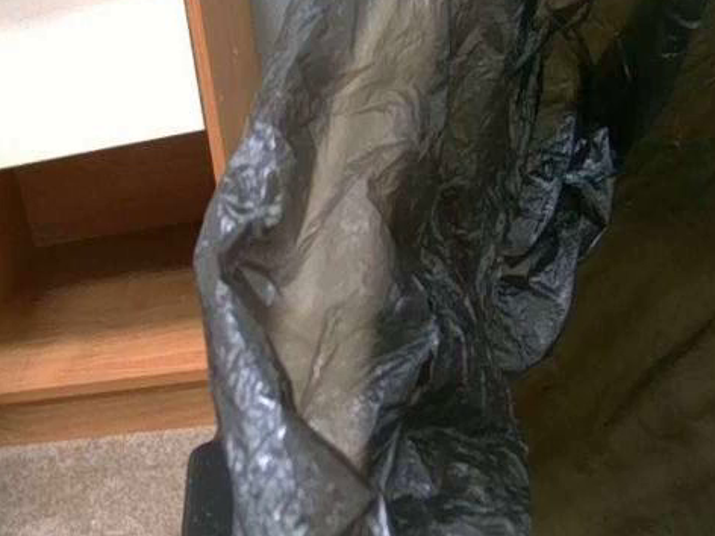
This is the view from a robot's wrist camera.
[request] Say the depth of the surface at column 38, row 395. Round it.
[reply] 76 centimeters
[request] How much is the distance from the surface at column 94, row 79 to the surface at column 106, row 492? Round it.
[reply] 31 centimeters
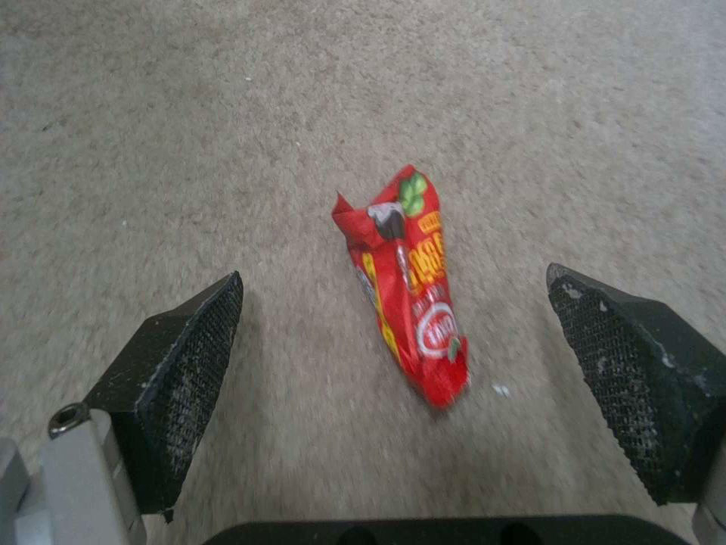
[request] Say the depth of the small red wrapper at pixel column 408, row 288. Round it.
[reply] 12 centimeters
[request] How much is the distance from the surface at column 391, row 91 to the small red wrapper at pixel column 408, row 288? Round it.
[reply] 9 centimeters
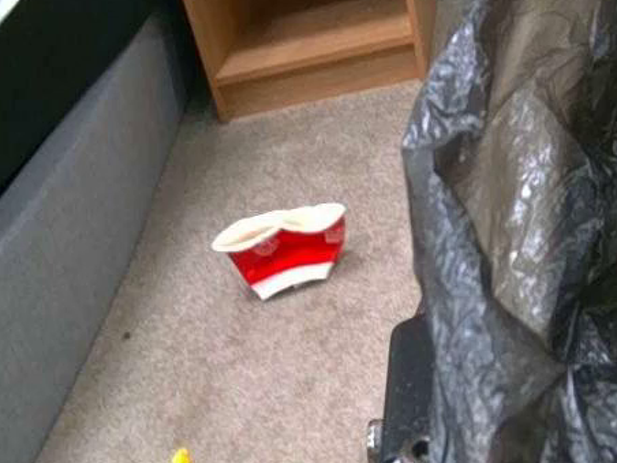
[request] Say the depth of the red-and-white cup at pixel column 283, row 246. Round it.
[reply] 78 centimeters
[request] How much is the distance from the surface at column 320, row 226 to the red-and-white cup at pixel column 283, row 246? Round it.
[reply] 6 centimeters
